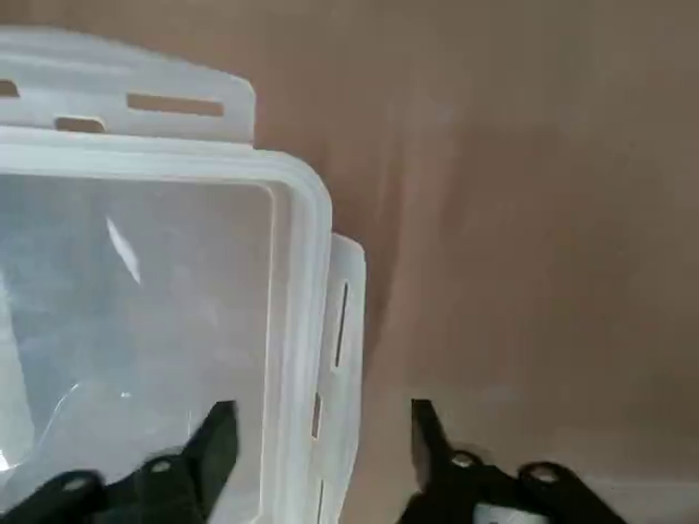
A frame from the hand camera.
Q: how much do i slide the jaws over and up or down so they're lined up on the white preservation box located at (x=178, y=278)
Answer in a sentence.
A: To center the white preservation box on the tool axis, the gripper moves 8.7 centimeters left and 3.7 centimeters up.
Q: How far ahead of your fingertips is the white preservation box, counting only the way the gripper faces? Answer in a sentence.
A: In the pointing direction, the distance still to close between the jaws and the white preservation box is 8.1 centimeters.
